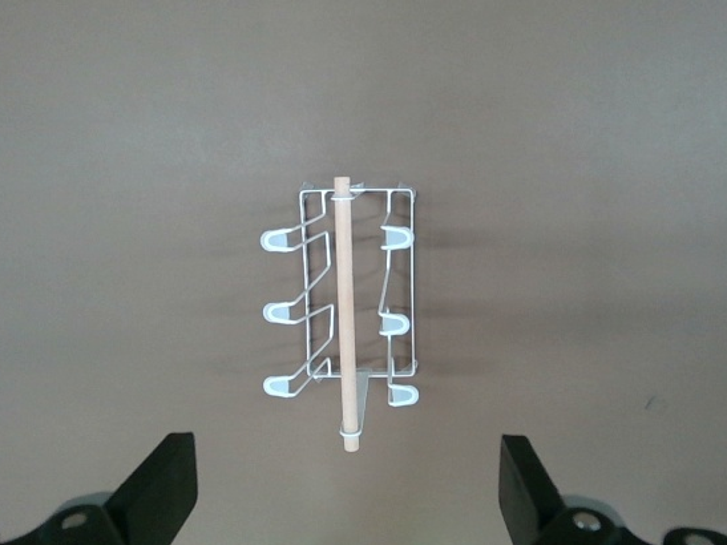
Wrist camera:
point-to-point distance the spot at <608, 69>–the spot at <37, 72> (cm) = 65
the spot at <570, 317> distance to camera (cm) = 62
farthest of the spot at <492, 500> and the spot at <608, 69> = spot at <492, 500>
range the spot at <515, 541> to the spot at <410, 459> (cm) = 56
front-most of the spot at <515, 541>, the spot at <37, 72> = spot at <515, 541>
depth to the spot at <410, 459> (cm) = 66
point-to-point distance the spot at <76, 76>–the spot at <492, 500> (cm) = 73
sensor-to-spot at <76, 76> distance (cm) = 61
